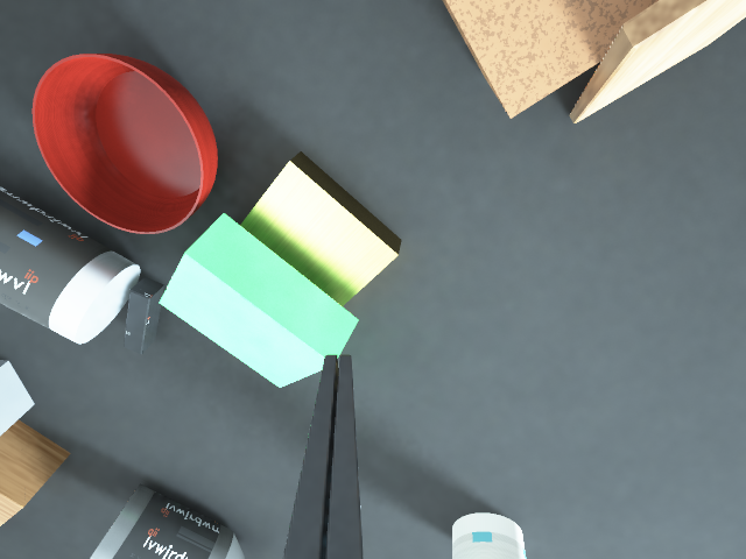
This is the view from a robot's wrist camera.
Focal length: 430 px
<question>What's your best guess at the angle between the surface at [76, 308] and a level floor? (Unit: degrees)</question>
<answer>28 deg.</answer>
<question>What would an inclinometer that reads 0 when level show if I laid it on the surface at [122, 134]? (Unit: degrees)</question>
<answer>0 deg.</answer>
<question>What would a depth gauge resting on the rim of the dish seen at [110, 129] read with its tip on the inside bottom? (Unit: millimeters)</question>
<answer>29 mm.</answer>
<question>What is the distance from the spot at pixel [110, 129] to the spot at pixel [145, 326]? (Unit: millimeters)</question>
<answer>119 mm.</answer>
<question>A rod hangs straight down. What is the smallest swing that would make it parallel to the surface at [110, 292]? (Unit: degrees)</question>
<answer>0 deg.</answer>
